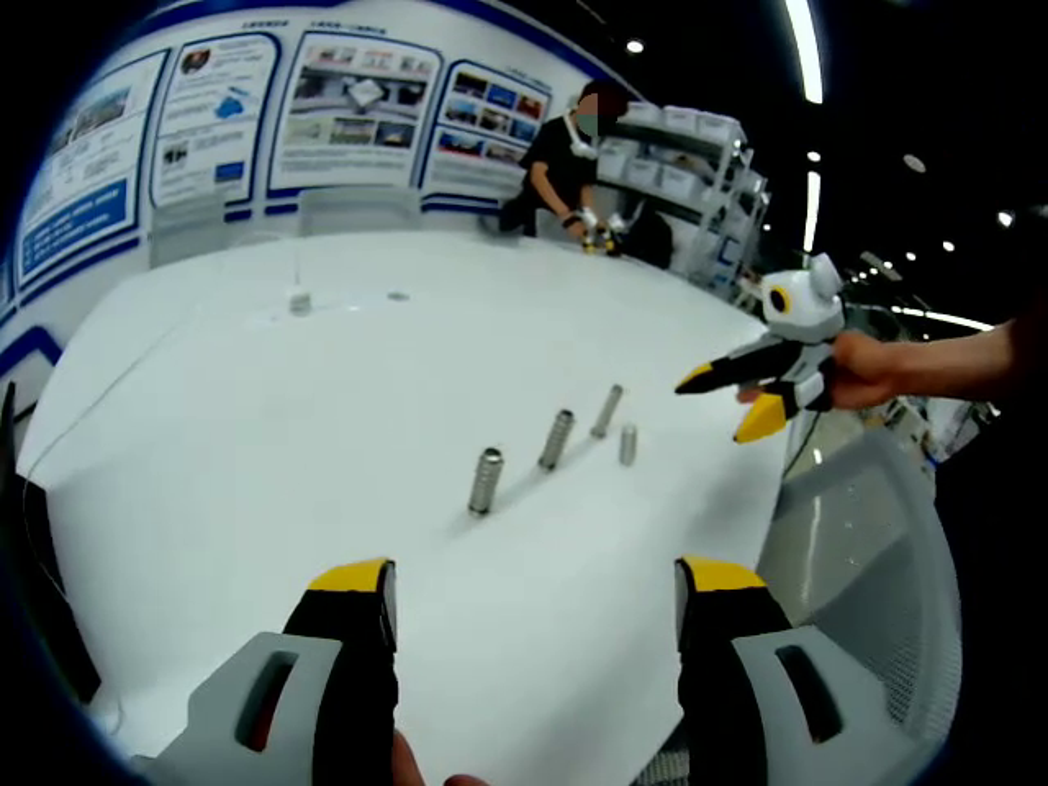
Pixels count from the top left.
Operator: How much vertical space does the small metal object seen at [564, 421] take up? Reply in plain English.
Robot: It's 5.5 cm tall.
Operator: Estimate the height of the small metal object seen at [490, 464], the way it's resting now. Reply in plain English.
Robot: It's 5.8 cm tall.
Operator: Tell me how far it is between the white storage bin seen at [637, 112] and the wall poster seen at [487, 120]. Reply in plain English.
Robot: My estimate is 119.0 cm.
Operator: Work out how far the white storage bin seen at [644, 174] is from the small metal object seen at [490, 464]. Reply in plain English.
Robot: 284.0 cm
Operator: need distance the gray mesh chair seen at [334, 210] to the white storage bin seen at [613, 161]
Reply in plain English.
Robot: The distance is about 237.3 cm.
